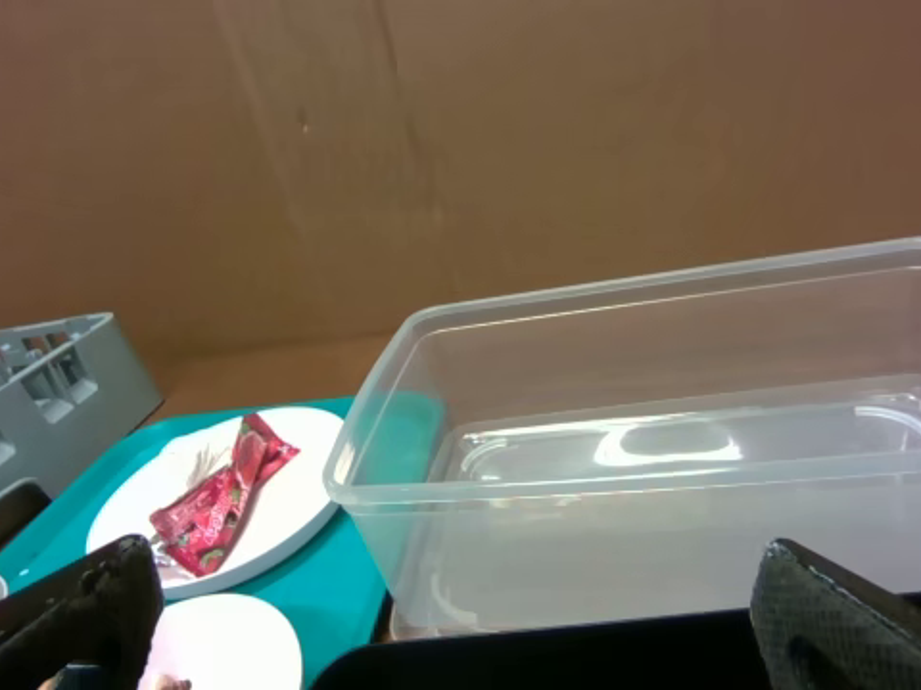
### Would moving the gripper 4 inches in its pointing direction leave it still before the plate located at (294, 506)?
A: Yes B: No
A: Yes

### The plate located at (294, 506), relative to the gripper: left side or right side?
A: left B: right
A: left

